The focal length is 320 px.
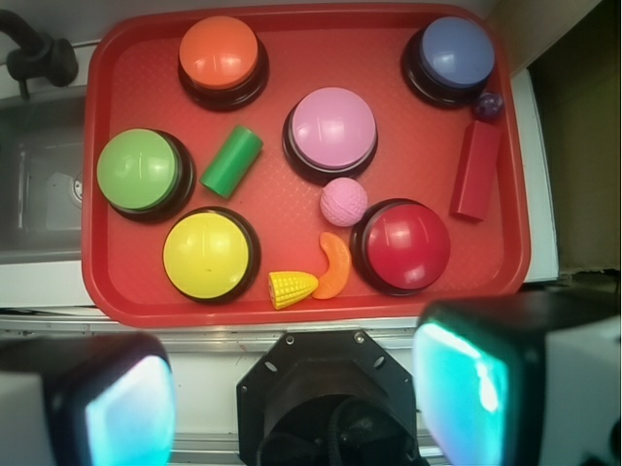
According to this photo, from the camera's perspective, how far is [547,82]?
0.305 m

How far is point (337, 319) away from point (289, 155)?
0.154 meters

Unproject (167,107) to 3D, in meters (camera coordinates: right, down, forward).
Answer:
(-0.124, -0.127, 0.305)

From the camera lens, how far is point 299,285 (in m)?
0.273

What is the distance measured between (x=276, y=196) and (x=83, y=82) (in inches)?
9.15

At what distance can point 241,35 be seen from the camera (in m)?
0.274

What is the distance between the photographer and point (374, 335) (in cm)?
28.5

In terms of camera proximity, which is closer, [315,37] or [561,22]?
[561,22]

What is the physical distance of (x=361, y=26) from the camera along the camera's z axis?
0.314 meters

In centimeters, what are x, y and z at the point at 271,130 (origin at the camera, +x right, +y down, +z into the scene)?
(-2.3, -10.2, 30.4)

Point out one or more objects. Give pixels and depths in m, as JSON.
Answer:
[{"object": "yellow button", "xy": [207, 255], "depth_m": 0.257}, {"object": "red tray", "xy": [107, 282], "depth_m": 0.287}]

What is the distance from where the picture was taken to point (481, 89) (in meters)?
0.298

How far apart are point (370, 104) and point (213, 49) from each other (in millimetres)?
153

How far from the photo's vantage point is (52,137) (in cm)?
30.3

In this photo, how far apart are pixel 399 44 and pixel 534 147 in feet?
0.567

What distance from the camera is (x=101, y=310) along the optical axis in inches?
10.79
